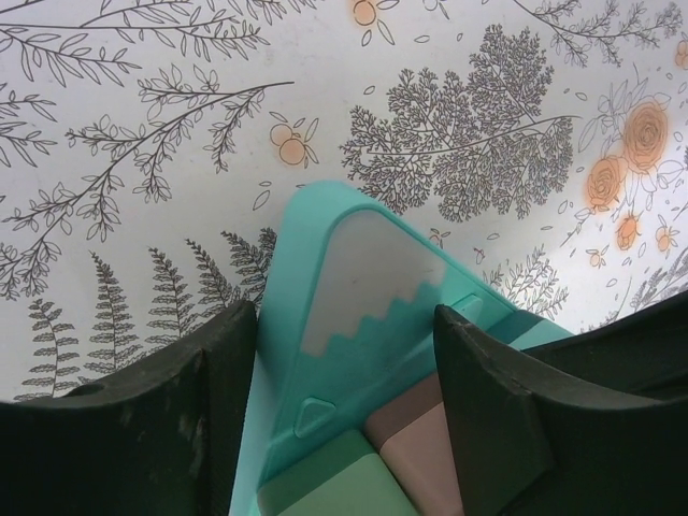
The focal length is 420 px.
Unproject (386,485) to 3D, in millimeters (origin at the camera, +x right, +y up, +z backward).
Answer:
(15, -75, -139)

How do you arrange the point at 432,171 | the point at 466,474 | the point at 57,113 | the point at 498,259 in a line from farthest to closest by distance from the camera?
the point at 498,259
the point at 432,171
the point at 57,113
the point at 466,474

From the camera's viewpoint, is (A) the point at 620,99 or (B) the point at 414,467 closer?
(B) the point at 414,467

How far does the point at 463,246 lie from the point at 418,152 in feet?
0.169

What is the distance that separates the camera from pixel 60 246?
0.137 meters

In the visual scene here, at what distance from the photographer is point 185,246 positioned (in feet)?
0.499

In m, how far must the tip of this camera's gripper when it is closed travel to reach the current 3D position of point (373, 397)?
0.036

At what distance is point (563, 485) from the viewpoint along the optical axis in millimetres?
61

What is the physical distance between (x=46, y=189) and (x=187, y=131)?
1.88 inches

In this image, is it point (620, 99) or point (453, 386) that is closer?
point (453, 386)

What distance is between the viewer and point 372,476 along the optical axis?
0.142 m

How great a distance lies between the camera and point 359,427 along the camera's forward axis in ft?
0.529

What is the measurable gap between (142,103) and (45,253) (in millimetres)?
58

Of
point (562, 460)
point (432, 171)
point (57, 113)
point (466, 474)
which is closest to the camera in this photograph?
point (562, 460)

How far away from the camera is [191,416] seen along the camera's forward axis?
88mm

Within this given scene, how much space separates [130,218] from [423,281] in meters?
0.102

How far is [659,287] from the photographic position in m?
0.273

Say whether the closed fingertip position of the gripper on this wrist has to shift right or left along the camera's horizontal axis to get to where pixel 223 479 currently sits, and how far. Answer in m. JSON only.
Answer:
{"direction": "left", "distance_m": 0.032}

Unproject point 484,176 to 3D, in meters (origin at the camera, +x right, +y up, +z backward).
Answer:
(0.069, 0.039, -0.200)

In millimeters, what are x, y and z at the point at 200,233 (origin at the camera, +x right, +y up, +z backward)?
(-51, 9, -153)

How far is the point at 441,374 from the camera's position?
13.3 centimetres

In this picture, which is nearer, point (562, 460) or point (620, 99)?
point (562, 460)

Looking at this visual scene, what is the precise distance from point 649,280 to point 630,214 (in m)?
0.051

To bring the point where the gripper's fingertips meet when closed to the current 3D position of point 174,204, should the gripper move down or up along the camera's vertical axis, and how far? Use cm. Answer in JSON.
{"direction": "up", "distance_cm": 3.8}

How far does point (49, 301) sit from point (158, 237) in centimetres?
4.0

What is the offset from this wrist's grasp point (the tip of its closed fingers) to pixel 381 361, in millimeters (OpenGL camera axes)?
(13, -18, -1)

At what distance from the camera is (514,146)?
8.04 inches
